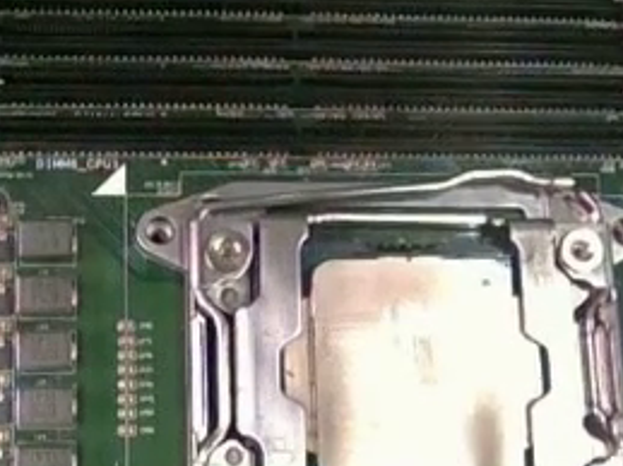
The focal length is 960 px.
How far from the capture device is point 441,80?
20.0 centimetres

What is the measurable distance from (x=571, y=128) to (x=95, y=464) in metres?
0.117

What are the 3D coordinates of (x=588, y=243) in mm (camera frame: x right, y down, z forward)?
(54, 2, 196)

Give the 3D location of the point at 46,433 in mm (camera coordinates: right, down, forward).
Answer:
(-49, 37, 171)

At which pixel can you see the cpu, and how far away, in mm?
[417, 375], 181 mm

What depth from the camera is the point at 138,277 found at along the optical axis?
182 mm

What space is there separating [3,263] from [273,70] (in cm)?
6.6

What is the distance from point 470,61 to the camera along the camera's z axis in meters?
0.205

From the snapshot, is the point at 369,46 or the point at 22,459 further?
the point at 369,46

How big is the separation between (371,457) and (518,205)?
0.059 m

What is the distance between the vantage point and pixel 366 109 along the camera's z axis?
0.198 metres

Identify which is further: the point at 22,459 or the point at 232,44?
the point at 232,44

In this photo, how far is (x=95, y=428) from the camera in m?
0.175

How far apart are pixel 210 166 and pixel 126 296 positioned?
31 millimetres

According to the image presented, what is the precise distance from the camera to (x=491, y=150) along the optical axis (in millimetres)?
199

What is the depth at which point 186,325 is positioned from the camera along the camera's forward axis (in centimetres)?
18.2

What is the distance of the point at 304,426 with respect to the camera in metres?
0.176

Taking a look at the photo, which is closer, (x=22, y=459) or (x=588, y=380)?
(x=22, y=459)
